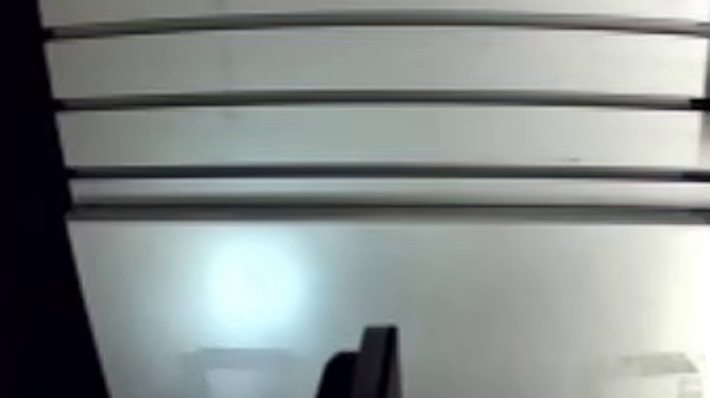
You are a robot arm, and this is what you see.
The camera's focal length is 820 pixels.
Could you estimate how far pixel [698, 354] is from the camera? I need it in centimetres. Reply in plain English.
Measured from the camera, pixel [698, 354] is 55.5cm away.
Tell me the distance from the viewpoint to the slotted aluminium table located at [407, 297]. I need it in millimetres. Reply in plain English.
The camera sees the slotted aluminium table located at [407, 297] at a depth of 553mm.
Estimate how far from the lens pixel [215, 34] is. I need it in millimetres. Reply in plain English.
In camera coordinates, pixel [215, 34] has a depth of 496mm.
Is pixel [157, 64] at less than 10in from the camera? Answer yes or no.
No
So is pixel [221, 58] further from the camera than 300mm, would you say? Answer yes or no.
Yes
